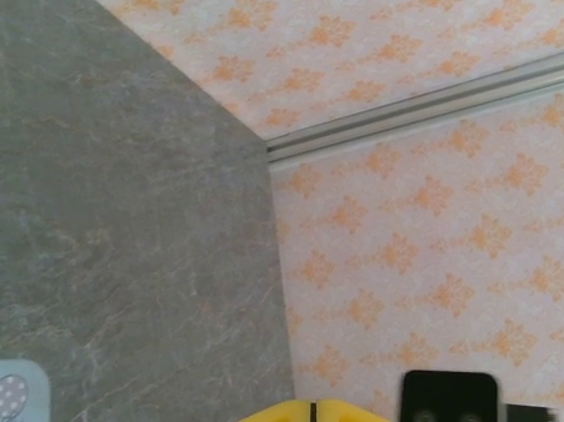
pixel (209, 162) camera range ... 567 millimetres
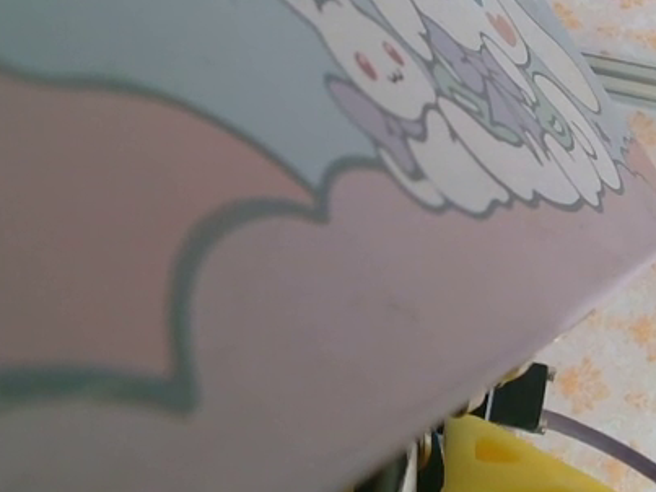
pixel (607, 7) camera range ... 603 millimetres
